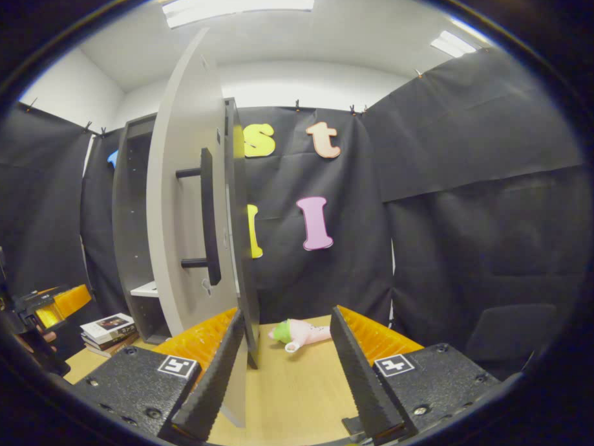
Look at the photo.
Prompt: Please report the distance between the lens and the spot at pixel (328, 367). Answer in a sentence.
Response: The distance from the camera to the spot at pixel (328, 367) comes out to 23.8 cm.

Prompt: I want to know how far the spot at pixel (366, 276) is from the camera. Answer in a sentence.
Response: The z-distance from the camera to the spot at pixel (366, 276) is 56.9 cm.

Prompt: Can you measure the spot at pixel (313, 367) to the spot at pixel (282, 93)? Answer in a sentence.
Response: distance from the spot at pixel (313, 367) to the spot at pixel (282, 93) is roughly 95.1 cm

